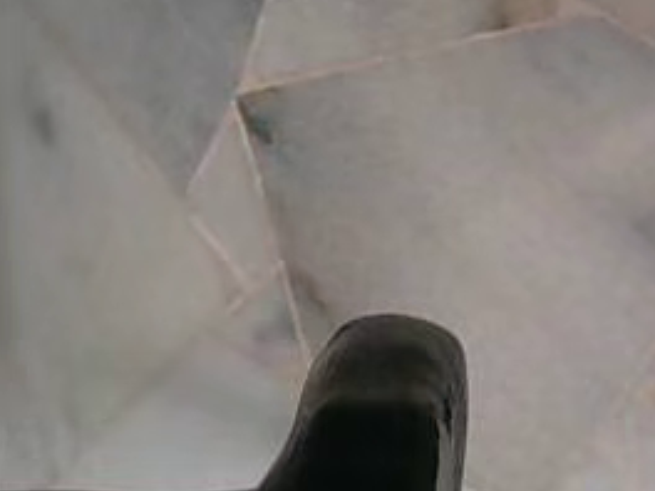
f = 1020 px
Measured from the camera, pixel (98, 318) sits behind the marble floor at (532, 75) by 124 millimetres.
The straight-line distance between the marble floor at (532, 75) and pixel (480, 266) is 125 millimetres.
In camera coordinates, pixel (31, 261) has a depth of 761 millimetres.
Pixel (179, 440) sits 732 millimetres from the camera.
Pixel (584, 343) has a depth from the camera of 622 millimetres.
